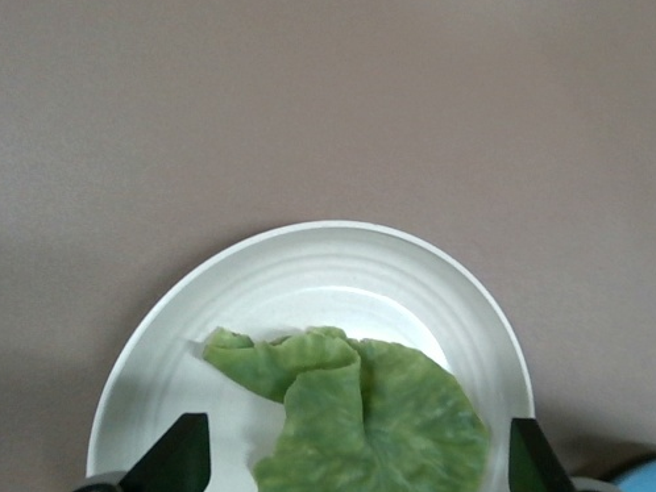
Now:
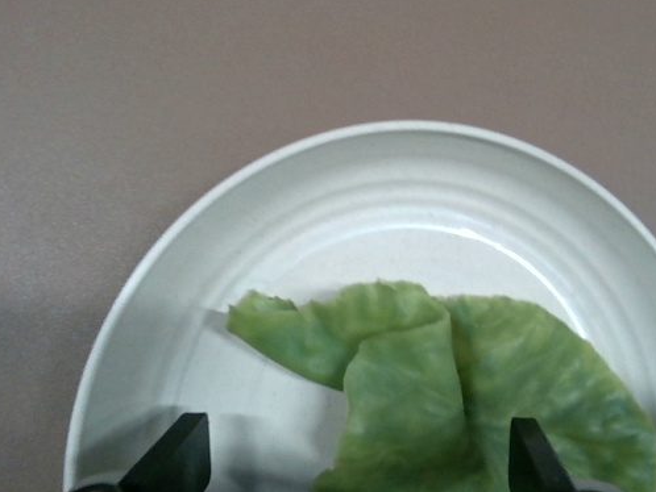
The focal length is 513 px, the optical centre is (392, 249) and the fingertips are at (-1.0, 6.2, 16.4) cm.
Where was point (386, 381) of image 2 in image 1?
[313, 400]
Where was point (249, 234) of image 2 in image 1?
[222, 288]
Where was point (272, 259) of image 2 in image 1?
[236, 305]
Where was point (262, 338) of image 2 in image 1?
[228, 366]
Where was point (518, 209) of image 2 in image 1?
[416, 281]
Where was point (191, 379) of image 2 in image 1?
[171, 389]
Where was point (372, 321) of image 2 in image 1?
[306, 359]
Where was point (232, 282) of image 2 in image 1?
[206, 320]
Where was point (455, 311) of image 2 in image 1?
[364, 351]
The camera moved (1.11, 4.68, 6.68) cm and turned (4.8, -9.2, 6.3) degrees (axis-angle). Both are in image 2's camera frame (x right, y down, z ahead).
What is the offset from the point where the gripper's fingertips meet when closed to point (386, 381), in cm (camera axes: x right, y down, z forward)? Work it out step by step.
In image 1: (313, 400)
Lens distortion: small
Without the rotation = (313, 400) rotated by (-4.8, 9.2, -6.3) degrees = (415, 450)
Disparity in y = 450 − 381 = 69 px
Pixels from centre = 450 − 249 = 201 px
Depth = (focal length × move down − pixels from centre × move ahead) / disparity = (513 × 4.68 − 201 × 6.68) / 69 = (2400.84 − 1342.68) / 69 = 1058.16 / 69 = 15.3 cm
Right of the camera = (x − centre x) × depth / focal length = (386 − 392) × 15.3 / 513 = -0.2 cm
Down from the camera = (y − centre y) × depth / focal length = (381 − 249) × 15.3 / 513 = 3.9 cm
From the fingertips = (right, down, depth) − fingertips = (-0.2, 3.9, 15.3) − (-1.0, 6.2, 16.4) = (0.8, -2.3, -1.1) cm
Is that point where the fingertips would close? no
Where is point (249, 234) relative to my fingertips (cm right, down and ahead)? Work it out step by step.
In image 1: (222, 288)
Lens distortion: small
Without the rotation = (222, 288) rotated by (-4.8, 9.2, -6.3) degrees = (315, 343)
Disparity in y = 343 − 234 = 109 px
Pixels from centre = 343 − 249 = 94 px
Depth = (focal length × move down − pixels from centre × move ahead) / disparity = (513 × 4.68 − 94 × 6.68) / 109 = (2400.84 − 627.92) / 109 = 1772.92 / 109 = 16.3 cm
Right of the camera = (x − centre x) × depth / focal length = (249 − 392) × 16.3 / 513 = -4.5 cm
Down from the camera = (y − centre y) × depth / focal length = (234 − 249) × 16.3 / 513 = -0.5 cm
From the fingertips = (right, down, depth) − fingertips = (-4.5, -0.5, 16.3) − (-1.0, 6.2, 16.4) = (-3.5, -6.7, -0.1) cm
Is that point where the fingertips would close? no
